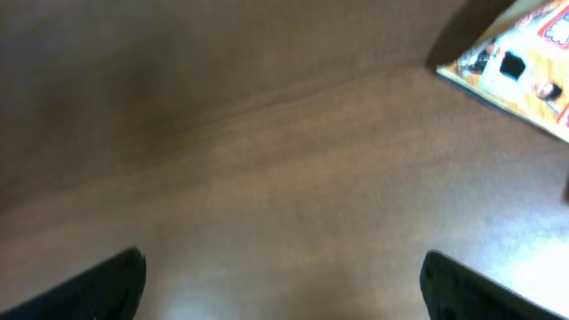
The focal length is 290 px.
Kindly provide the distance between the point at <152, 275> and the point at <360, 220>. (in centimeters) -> about 28.3 centimeters
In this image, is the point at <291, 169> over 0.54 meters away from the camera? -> no
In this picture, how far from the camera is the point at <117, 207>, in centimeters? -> about 40.5 centimeters
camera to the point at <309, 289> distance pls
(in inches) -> about 13.1 inches
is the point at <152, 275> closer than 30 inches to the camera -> yes
